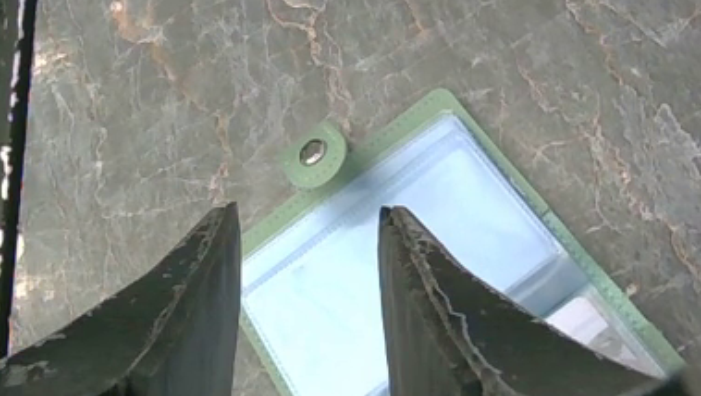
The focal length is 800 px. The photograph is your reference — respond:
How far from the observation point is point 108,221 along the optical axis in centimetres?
30.7

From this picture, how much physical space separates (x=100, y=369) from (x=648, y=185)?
0.689 feet

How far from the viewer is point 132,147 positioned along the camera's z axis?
0.314m

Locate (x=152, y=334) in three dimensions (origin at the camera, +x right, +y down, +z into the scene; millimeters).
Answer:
(-21, 15, 87)

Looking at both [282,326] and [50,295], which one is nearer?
[282,326]

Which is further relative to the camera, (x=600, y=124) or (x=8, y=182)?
(x=8, y=182)

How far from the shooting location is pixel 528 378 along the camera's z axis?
74 millimetres

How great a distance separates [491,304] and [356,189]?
0.173 m

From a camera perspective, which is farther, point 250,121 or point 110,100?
point 110,100

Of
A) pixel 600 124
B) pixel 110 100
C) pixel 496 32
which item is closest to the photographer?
pixel 600 124

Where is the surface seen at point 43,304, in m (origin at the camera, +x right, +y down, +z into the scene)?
(-0.118, 0.040, 0.305)

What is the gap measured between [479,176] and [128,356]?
0.619 ft

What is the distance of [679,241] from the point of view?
9.58 inches

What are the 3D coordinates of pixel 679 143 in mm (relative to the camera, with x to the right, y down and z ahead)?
(102, -17, 251)

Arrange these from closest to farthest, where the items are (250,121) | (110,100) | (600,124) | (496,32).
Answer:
(600,124) → (496,32) → (250,121) → (110,100)

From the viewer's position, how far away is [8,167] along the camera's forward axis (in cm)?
33.0

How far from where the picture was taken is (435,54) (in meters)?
0.285

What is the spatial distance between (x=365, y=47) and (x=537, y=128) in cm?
7.1

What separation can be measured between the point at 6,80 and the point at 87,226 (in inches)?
3.47

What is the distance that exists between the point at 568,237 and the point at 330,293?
76 mm

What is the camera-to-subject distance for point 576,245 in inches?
9.83

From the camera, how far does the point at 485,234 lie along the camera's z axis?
9.86 inches

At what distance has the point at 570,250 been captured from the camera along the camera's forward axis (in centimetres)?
24.8
